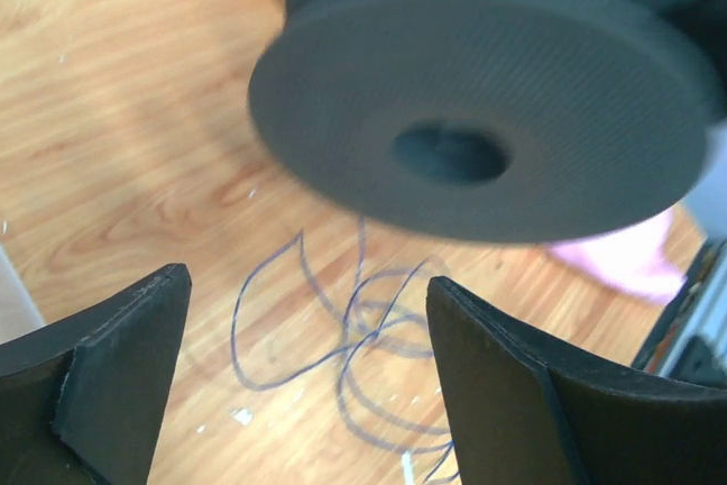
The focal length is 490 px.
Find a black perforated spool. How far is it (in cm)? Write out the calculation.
Pixel: (484, 102)
Edge pixels: (255, 69), (705, 140)
Size in pixels = √((705 - 255)² + (140 - 69)²) = 456 px
Actual size ≈ 17.5 cm
Depth = focal length · actual size / size in pixels = 490 · 17.5 / 456 = 18.8 cm
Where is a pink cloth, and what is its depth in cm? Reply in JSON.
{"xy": [619, 257], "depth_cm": 50.6}
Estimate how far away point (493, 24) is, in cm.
15.5
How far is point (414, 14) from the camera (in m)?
0.16
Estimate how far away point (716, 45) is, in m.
0.20
